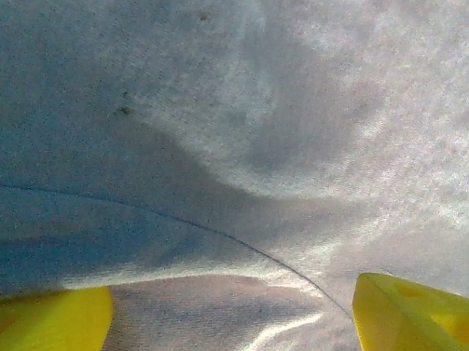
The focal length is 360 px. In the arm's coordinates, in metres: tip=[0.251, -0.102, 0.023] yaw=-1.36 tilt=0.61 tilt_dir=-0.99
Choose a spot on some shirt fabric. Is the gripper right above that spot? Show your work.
Shirt fabric: pixel (231, 121)
Going straight down, the gripper lands at: (200, 265)
Offset right in the image: about 0.011 m
Offset up in the image: about 0.041 m
Image right, in the arm's axes = (cos(yaw), sin(yaw)) = (cos(-1.36), sin(-1.36)) = (0.209, -0.978)
Image up, in the arm's axes = (-sin(yaw), cos(yaw)) = (0.978, 0.209)
Move = offset right * image right + offset up * image up = 0.011 * (0.209, -0.978) + 0.041 * (0.978, 0.209) = (0.042, -0.002) m
Target = tip + move = (0.251, -0.102) + (0.042, -0.002) = (0.293, -0.104) m
Distance to move = sqrt(0.042^2 + (-0.002)^2) = 0.042 m
Lined up (within 0.02 m)? 0.042 >= 0.02, so no
